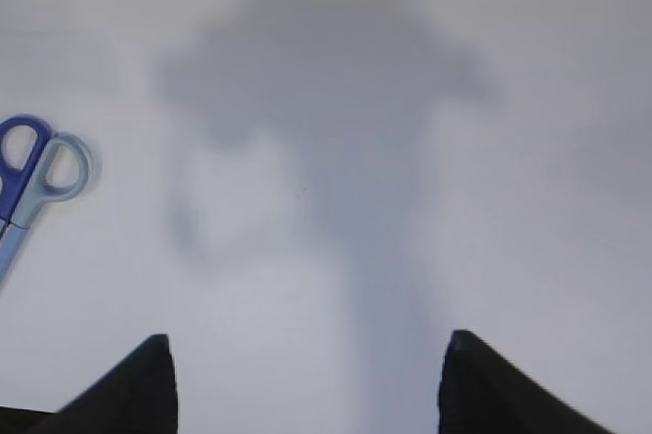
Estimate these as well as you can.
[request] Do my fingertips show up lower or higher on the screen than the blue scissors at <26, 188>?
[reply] lower
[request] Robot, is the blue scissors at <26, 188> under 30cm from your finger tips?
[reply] yes
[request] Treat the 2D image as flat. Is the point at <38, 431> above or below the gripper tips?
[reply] below
